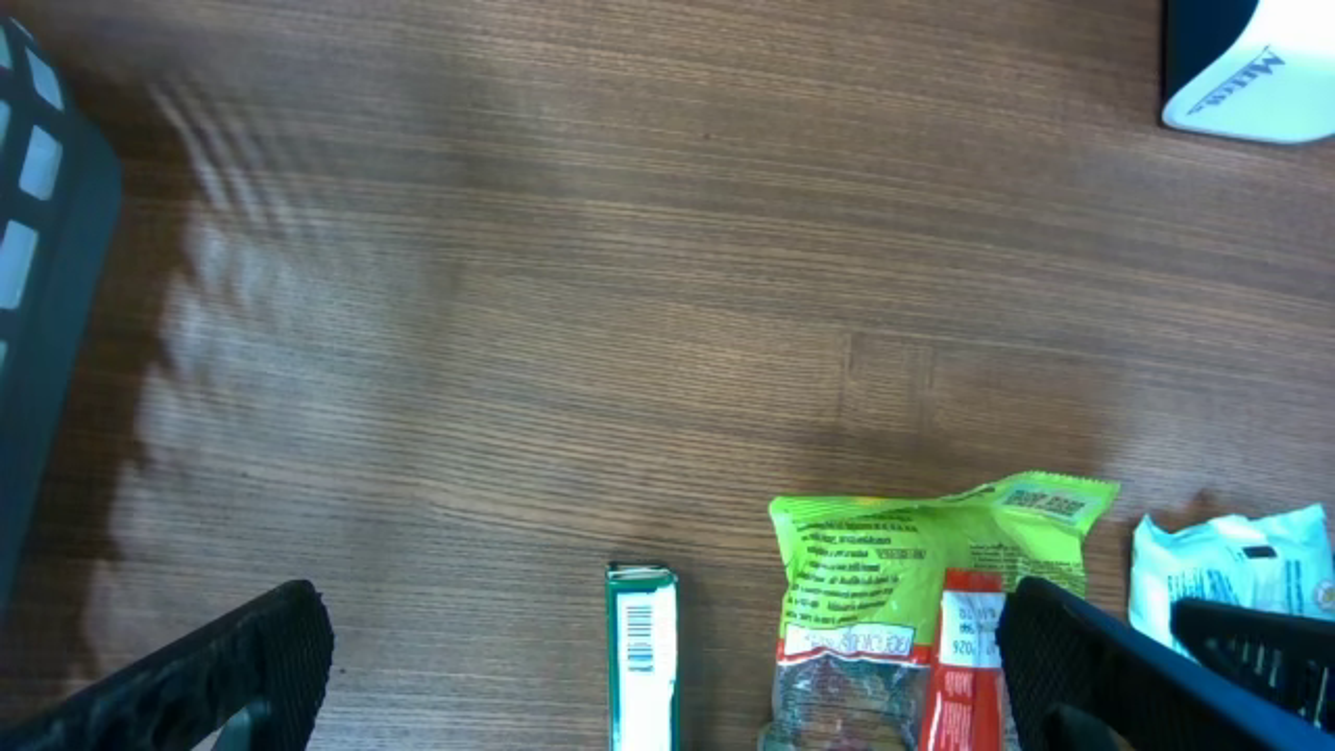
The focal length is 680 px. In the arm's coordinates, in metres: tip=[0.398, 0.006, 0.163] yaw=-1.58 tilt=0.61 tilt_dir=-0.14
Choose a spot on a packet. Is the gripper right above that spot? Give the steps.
Packet: pixel (1235, 562)
Going straight down, the gripper lands at: (624, 525)
Offset right in the image ≈ 0.236 m
Offset up in the image ≈ -0.012 m
Image right, in the arm's axes = (cos(yaw), sin(yaw)) = (cos(-1.58), sin(-1.58)) = (-0.009, -1.000)
Image up, in the arm's axes = (-sin(yaw), cos(yaw)) = (1.000, -0.009)
Move = offset right × image right + offset up × image up = 0.236 × (-0.009, -1.000) + (-0.012) × (1.000, -0.009) = (-0.014, -0.236) m
Goal = tip + move = (0.398, 0.006) + (-0.014, -0.236) = (0.384, -0.230) m
Length of the move = √((-0.014)² + (-0.236)²) = 0.236 m
Lined up (within 0.02 m)? 0.236 ≥ 0.02, so no
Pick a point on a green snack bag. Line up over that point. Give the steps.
Green snack bag: pixel (868, 549)
Going straight down, the gripper lands at: (624, 525)
Offset right in the image ≈ 0.086 m
Offset up in the image ≈ -0.005 m
Image right, in the arm's axes = (cos(yaw), sin(yaw)) = (cos(-1.58), sin(-1.58)) = (-0.009, -1.000)
Image up, in the arm's axes = (-sin(yaw), cos(yaw)) = (1.000, -0.009)
Move = offset right × image right + offset up × image up = 0.086 × (-0.009, -1.000) + (-0.005) × (1.000, -0.009) = (-0.006, -0.086) m
Goal = tip + move = (0.398, 0.006) + (-0.006, -0.086) = (0.392, -0.080) m
Length of the move = √((-0.006)² + (-0.086)²) = 0.086 m
Lined up to begin with (within 0.02 m)? 0.086 ≥ 0.02, so no
